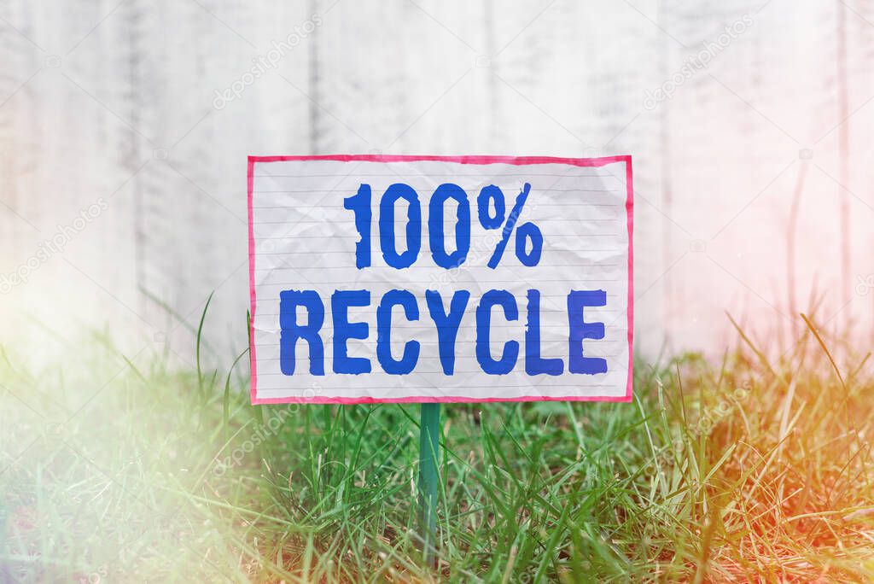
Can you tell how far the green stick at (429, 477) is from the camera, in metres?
0.331
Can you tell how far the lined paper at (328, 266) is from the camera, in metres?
0.330
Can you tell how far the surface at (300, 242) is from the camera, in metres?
0.330
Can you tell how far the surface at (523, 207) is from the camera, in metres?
0.333
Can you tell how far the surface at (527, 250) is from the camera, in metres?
0.333
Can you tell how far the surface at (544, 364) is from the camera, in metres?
0.334
